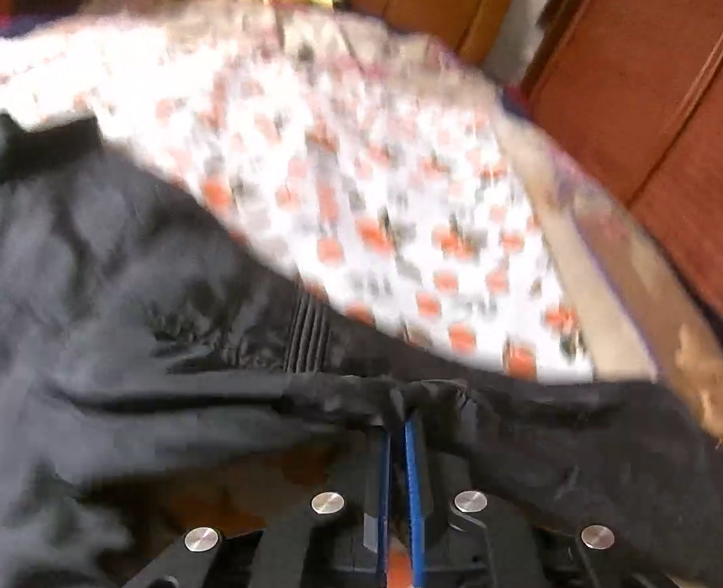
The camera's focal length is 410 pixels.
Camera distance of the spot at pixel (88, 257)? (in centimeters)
19.7 centimeters
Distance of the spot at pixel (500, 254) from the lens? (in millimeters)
342 millimeters
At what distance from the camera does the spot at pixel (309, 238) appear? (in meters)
0.306 meters
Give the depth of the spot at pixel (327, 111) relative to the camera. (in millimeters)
526 millimeters
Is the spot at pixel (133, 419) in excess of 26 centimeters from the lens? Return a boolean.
false
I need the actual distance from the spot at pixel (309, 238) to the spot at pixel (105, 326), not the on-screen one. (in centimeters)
17.2 centimeters
